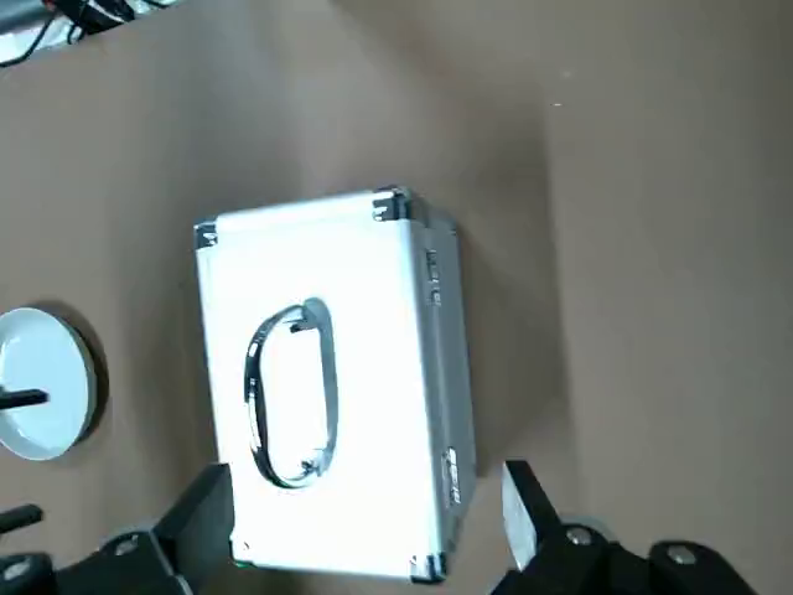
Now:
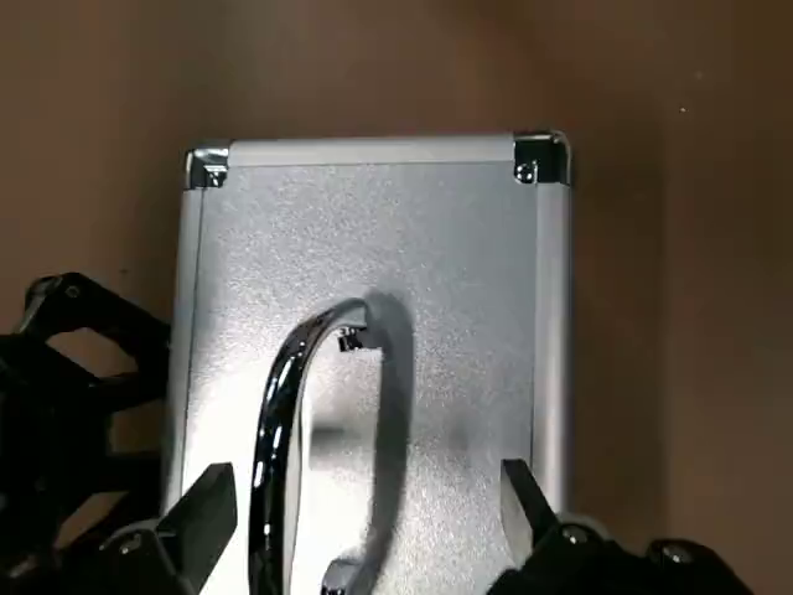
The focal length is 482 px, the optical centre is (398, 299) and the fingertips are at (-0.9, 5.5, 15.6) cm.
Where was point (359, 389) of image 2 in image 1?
[308, 353]
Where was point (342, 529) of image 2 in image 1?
[311, 431]
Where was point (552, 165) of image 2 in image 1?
[394, 209]
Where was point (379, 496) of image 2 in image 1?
[329, 410]
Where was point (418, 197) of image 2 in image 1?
[322, 238]
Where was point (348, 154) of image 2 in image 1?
[281, 216]
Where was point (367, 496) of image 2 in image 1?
[322, 410]
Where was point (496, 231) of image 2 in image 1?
[368, 253]
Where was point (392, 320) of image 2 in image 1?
[319, 312]
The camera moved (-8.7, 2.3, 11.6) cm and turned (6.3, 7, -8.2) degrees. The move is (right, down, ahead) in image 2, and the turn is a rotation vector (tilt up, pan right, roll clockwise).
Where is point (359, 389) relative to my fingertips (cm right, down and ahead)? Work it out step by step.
Same point in image 1: (308, 353)
Lens distortion: small
Without the rotation = (308, 353) rotated by (-6.3, -7, 8.2) degrees = (232, 392)
Disparity in x = 232 - 359 = -127 px
Pixels from centre = 232 - 398 = -166 px
Depth = (focal length × move right - pixels from centre × move ahead) / disparity = (482 × (-8.7) - (-166) × 11.6) / (-127) = (-4193.4 - (-1925.6)) / (-127) = -2267.8 / (-127) = 17.9 cm
Right of the camera = (x - centre x) × depth / focal length = (359 - 398) × 17.9 / 482 = -1.4 cm
Down from the camera = (y - centre y) × depth / focal length = (389 - 299) × 17.9 / 482 = 3.3 cm
Offset = (right, down, depth) - fingertips = (-1.4, 3.3, 17.9) - (-0.9, 5.5, 15.6) = (-0.5, -2.2, 2.3) cm
Is that point where the fingertips would close? no
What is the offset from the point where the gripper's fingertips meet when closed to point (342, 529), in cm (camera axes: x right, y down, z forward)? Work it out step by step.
Same point in image 1: (311, 431)
Lens distortion: small
Without the rotation = (311, 431) rotated by (-6.3, -7, 8.2) degrees = (221, 476)
Disparity in x = 221 - 342 = -121 px
Pixels from centre = 221 - 398 = -177 px
Depth = (focal length × move right - pixels from centre × move ahead) / disparity = (482 × (-8.7) - (-177) × 11.6) / (-121) = (-4193.4 - (-2053.2)) / (-121) = -2140.2 / (-121) = 17.7 cm
Right of the camera = (x - centre x) × depth / focal length = (342 - 398) × 17.7 / 482 = -2.1 cm
Down from the camera = (y - centre y) × depth / focal length = (529 - 299) × 17.7 / 482 = 8.4 cm
Offset = (right, down, depth) - fingertips = (-2.1, 8.4, 17.7) - (-0.9, 5.5, 15.6) = (-1.2, 2.9, 2.1) cm
Is that point where the fingertips would close? no
